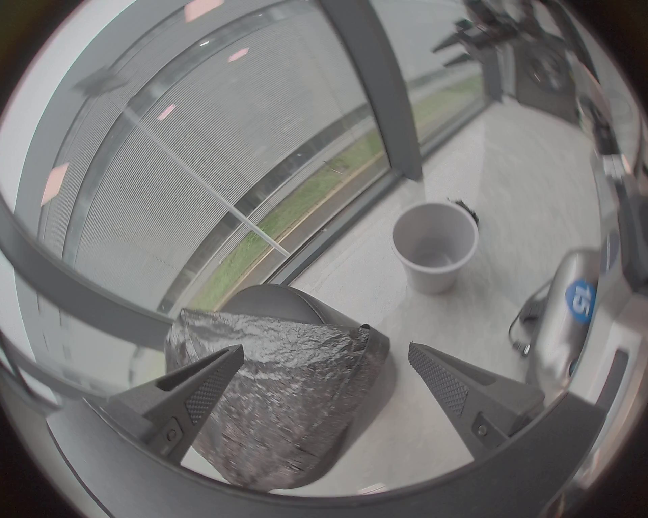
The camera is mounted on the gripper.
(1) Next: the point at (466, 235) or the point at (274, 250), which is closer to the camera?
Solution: Between the point at (466, 235) and the point at (274, 250), the one closer to the camera is the point at (466, 235).
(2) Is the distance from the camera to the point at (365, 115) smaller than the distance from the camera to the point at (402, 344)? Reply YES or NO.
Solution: NO
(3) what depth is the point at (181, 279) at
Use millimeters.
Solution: From the lens, the point at (181, 279) is about 603 mm away.
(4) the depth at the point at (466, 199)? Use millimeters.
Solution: The camera sees the point at (466, 199) at a depth of 611 mm.
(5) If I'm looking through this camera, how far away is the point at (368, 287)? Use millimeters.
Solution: The z-distance from the camera to the point at (368, 287) is 658 mm.
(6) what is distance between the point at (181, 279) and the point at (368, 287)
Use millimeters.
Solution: The point at (181, 279) and the point at (368, 287) sit about 763 mm from each other.
